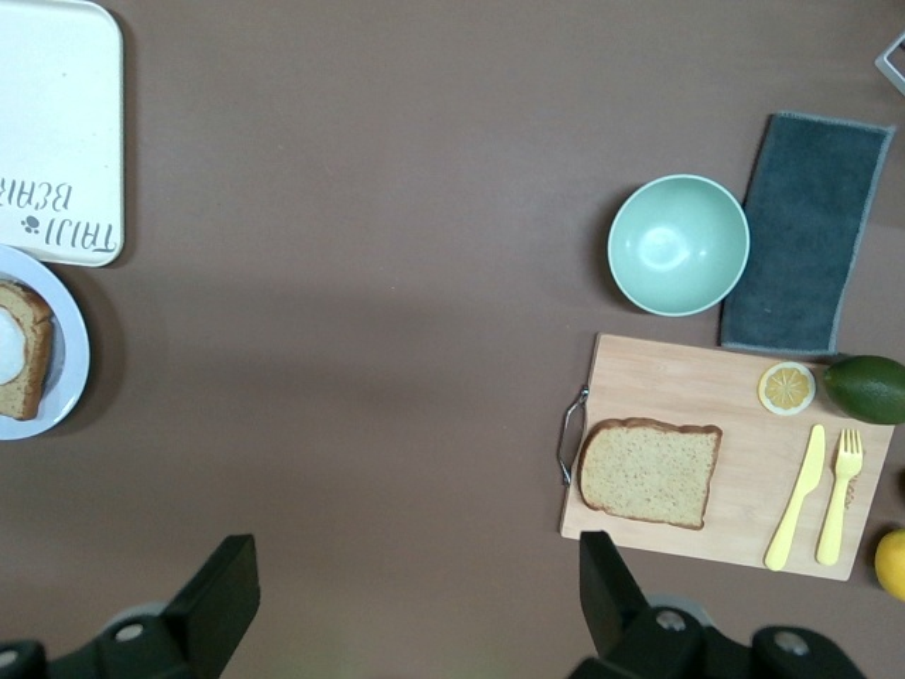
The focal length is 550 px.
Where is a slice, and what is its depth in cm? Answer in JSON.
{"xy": [645, 470], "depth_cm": 60.0}
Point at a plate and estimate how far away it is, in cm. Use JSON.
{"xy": [71, 354], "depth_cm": 58.5}
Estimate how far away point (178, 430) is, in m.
0.627
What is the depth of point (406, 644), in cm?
66.2
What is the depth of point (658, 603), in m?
0.630
